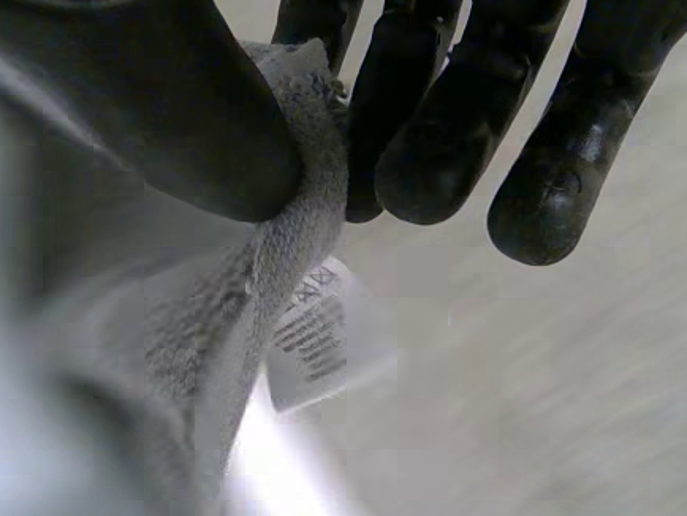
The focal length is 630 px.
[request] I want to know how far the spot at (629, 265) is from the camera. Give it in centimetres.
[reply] Estimated at 46.5cm.
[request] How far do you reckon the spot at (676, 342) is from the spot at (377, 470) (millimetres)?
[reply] Straight line: 252mm.
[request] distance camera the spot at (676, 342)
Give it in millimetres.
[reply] Maybe 449mm.
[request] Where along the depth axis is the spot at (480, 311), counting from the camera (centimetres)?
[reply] Its depth is about 50.0cm.
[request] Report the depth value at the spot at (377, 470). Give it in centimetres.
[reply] It's about 51.6cm away.
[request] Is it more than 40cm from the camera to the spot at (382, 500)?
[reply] yep
